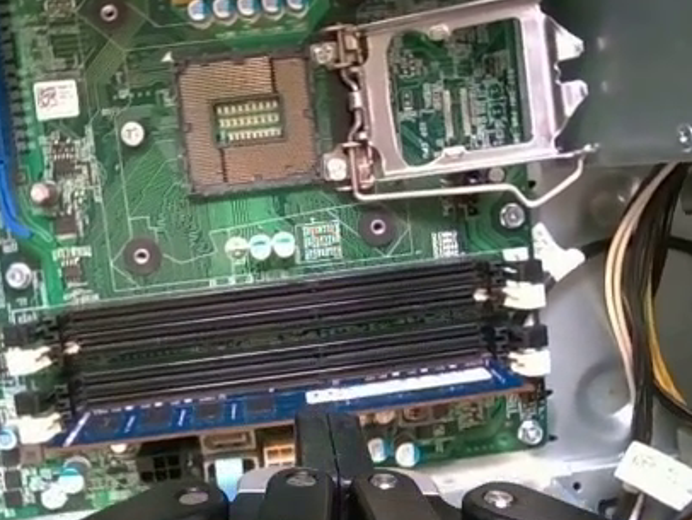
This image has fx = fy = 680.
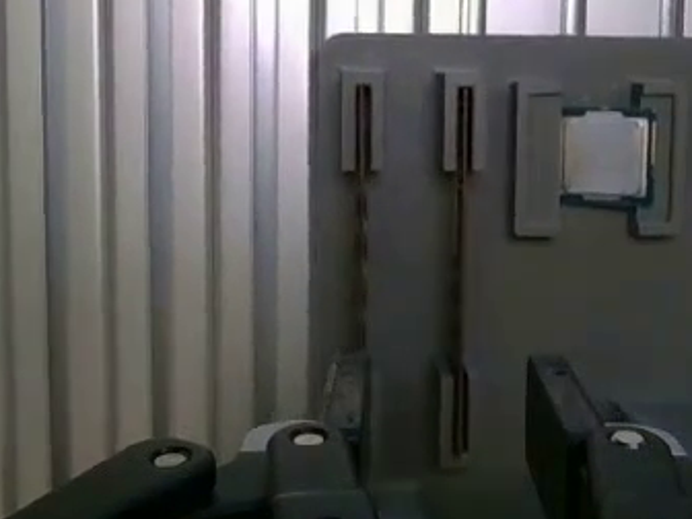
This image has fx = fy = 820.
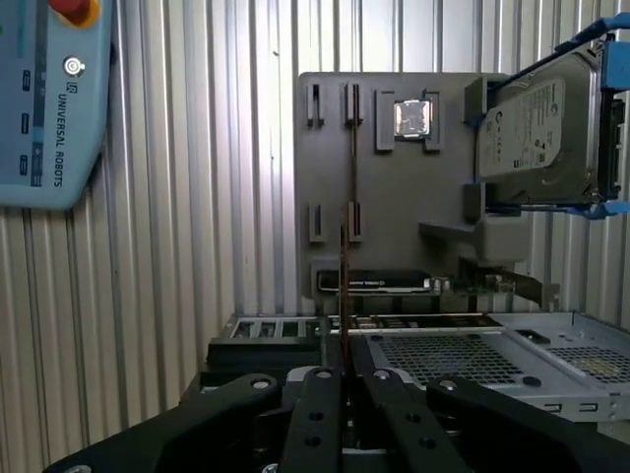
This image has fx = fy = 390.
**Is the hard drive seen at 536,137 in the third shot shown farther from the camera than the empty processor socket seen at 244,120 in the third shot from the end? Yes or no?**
yes

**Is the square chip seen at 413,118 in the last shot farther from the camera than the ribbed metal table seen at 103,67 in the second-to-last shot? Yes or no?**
yes

